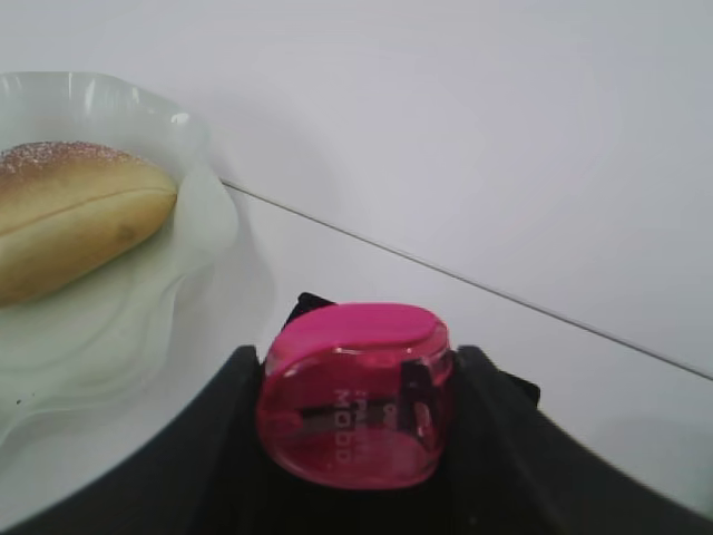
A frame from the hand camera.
Can you tell how far the surface at (237, 139) is from the camera? A rough figure will do. Tell me briefly.
Close to 0.35 m.
quick q: the surface at (78, 180) farther from cam than the surface at (450, 466)?
Yes
How far off is the pink pencil sharpener at (353, 407) from whoever took this picture? A rough figure will do. Tell me briefly.
Somewhere near 0.11 m.
Is the surface at (310, 478) at less than 0.2 m from the camera?
Yes
Length of the straight line joining the surface at (658, 378) and the pink pencil sharpener at (353, 407)? A rough figure will do. Tell me briefly.
Just about 0.20 m.
Judging from the image, how far is the surface at (78, 180) from the surface at (320, 359)? A rough figure will do. Answer in a sentence.
My estimate is 0.21 m.
